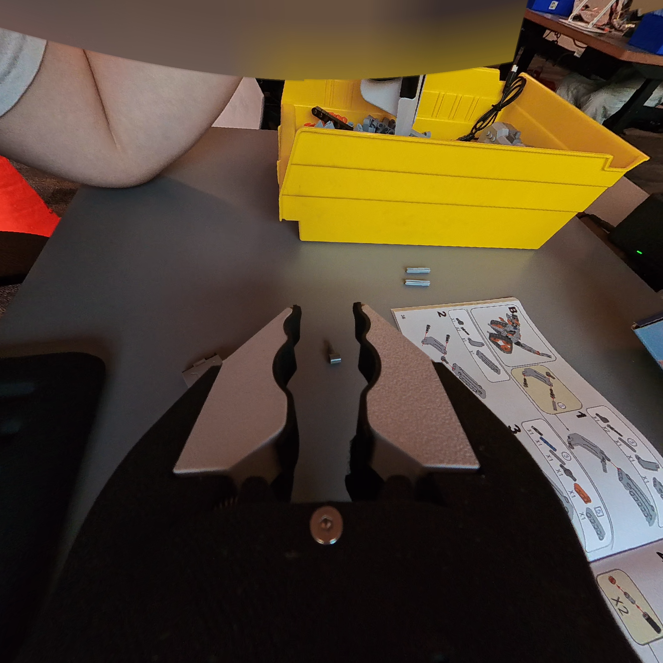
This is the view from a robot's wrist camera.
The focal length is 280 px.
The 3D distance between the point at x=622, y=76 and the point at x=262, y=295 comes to 2.447 m.
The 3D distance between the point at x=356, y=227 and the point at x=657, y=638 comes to 0.304 m.
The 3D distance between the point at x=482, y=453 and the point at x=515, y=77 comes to 0.463 m.
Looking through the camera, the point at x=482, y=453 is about 0.066 m away.
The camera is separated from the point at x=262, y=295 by 0.230 m.
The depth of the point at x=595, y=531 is 0.148 m.
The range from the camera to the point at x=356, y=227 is 0.262 m.
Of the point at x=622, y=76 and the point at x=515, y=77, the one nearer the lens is the point at x=515, y=77.
